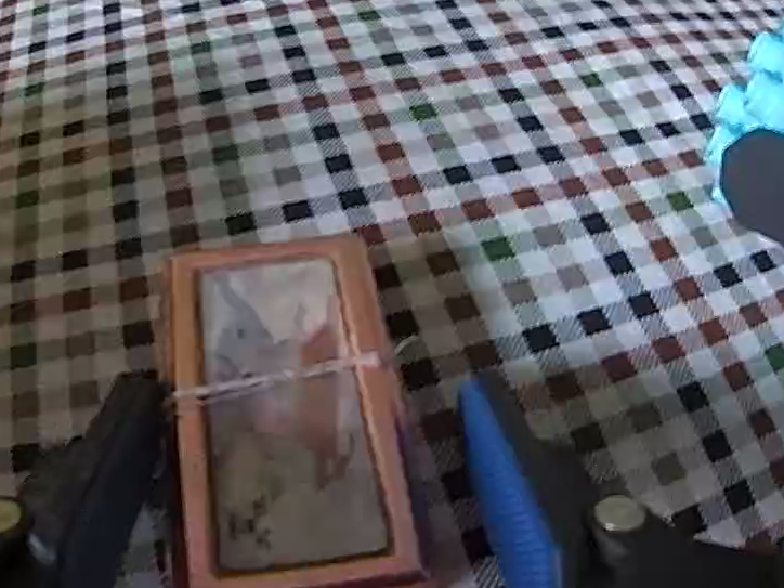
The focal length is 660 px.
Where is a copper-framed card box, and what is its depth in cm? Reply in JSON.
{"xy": [291, 483], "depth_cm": 10.1}
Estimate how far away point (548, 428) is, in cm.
12.0
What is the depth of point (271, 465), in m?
0.10
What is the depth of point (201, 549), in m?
0.09
